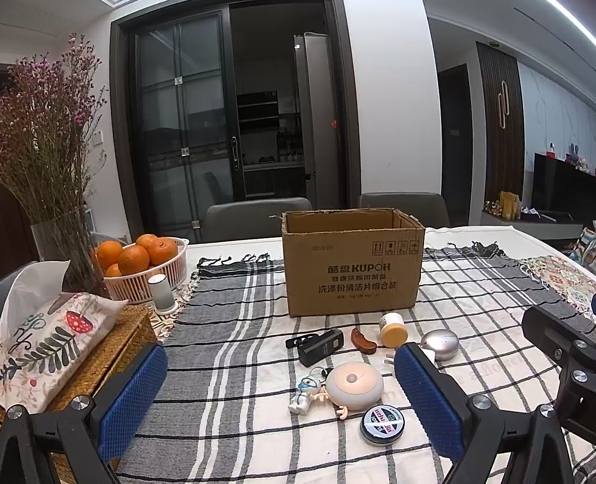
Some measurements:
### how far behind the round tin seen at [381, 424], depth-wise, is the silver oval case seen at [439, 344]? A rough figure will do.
10 centimetres

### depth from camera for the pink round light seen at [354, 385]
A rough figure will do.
28 centimetres

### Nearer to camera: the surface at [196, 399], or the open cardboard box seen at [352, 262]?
the surface at [196, 399]

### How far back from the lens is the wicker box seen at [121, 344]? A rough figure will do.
26 centimetres

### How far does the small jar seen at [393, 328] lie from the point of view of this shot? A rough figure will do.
36 centimetres

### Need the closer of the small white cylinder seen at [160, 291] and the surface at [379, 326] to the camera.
the surface at [379, 326]

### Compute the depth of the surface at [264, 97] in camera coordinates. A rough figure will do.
329 centimetres

